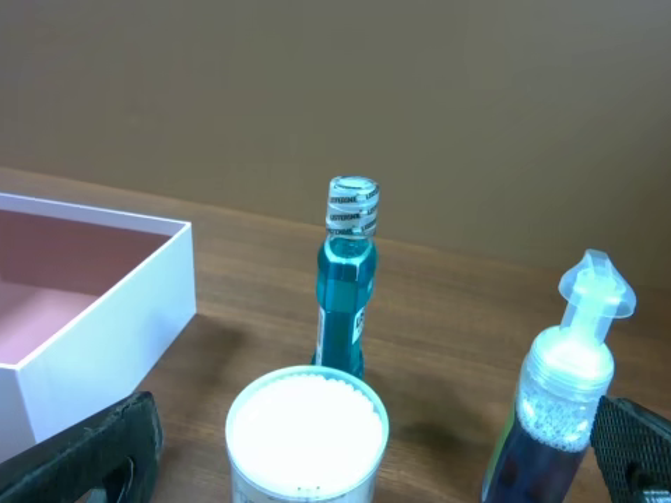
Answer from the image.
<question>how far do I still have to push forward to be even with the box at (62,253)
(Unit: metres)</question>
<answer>0.289</answer>
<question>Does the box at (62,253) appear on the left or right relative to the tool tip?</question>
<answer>left</answer>
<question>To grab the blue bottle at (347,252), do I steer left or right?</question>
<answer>left</answer>
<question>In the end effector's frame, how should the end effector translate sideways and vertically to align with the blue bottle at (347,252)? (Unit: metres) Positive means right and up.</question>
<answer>[-0.026, -0.044]</answer>
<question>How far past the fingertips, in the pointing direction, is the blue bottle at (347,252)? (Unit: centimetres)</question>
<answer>17.7</answer>
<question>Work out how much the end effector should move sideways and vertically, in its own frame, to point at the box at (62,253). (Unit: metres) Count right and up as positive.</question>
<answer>[-0.292, -0.098]</answer>
